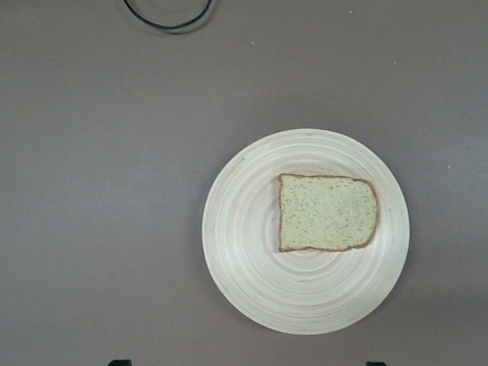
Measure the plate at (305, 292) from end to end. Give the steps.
Physical size ≈ 30.4 cm
Endpoints: (202, 231), (409, 231)
Size in pixels = 409 - 202 = 207 px
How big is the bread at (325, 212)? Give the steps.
Physical size ≈ 14.2 cm
Endpoints: (281, 212), (378, 212)
Size in pixels = 378 - 281 = 97 px
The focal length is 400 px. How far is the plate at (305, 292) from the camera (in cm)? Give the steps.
Distance from the camera = focal length * physical size / size in pixels = 400 * 30.4 / 207 = 58.7 cm
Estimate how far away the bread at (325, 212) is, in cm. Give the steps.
Distance from the camera = focal length * physical size / size in pixels = 400 * 14.2 / 97 = 58.6 cm
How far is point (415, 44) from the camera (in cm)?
59.8
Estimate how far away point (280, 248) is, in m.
0.591
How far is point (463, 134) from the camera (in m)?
0.602
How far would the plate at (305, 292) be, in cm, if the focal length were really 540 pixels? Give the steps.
Distance from the camera = focal length * physical size / size in pixels = 540 * 30.4 / 207 = 79.3 cm
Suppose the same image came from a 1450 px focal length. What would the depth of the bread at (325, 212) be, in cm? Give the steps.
Distance from the camera = focal length * physical size / size in pixels = 1450 * 14.2 / 97 = 212.3 cm
